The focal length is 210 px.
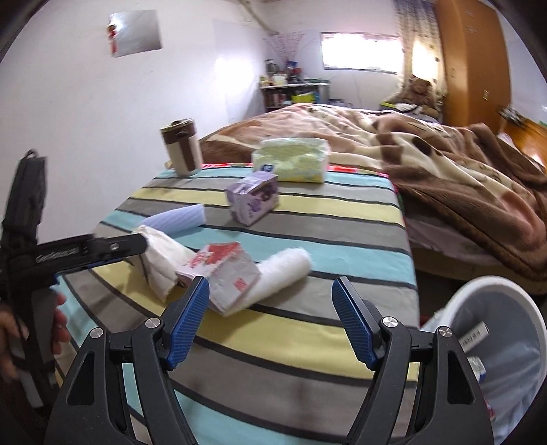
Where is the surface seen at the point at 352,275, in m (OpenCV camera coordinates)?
(0.087, 0.050, 0.202)

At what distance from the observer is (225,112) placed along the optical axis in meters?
1.718

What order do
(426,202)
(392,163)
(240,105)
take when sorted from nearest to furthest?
(426,202), (392,163), (240,105)

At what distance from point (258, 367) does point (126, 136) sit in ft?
4.526

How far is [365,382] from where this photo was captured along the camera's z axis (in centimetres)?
11.6

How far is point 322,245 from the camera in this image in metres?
0.242

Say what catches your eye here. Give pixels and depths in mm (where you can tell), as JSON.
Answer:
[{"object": "white fluffy roll", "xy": [283, 270], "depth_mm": 190}, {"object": "white bin", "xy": [492, 328]}, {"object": "carton", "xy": [225, 274], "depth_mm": 157}]

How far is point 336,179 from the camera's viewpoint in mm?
367

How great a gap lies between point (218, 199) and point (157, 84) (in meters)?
1.316

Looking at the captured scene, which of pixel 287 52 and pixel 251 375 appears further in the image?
pixel 287 52

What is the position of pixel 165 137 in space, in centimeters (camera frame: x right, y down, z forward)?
(-23.8, -20.7, 41.3)

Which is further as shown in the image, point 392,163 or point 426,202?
point 392,163

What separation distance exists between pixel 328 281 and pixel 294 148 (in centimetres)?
26.1

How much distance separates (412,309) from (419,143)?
61.7cm

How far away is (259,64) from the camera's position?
1943mm

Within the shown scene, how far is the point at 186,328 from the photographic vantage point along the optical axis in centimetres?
8.0

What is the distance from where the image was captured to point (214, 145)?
0.681m

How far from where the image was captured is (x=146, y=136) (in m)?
1.121
